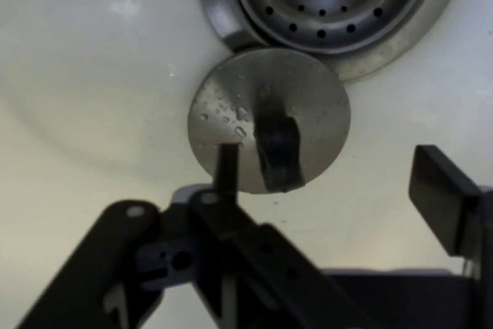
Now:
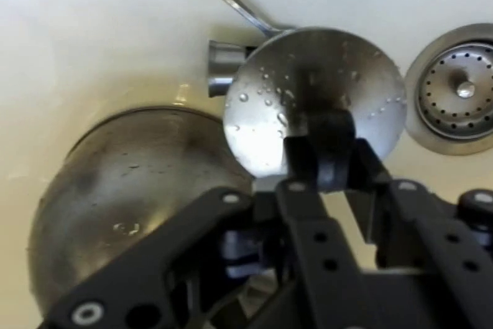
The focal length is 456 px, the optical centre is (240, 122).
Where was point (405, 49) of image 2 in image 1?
out of view
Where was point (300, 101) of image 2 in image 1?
moved
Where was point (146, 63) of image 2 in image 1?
out of view
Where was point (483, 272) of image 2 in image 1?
on the gripper
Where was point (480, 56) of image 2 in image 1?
out of view
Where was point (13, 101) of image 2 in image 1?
out of view
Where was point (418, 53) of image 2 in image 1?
out of view
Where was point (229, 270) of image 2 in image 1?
on the gripper
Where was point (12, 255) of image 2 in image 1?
out of view
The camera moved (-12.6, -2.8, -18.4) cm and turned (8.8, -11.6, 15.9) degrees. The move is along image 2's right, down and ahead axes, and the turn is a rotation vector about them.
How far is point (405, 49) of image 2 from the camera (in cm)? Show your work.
Match in image 1: out of view, so can't triangulate
Depth by eye ≈ 34.9 cm
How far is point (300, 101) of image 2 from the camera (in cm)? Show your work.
Match in image 1: it moved, so can't triangulate
Depth by eye ≈ 17.9 cm
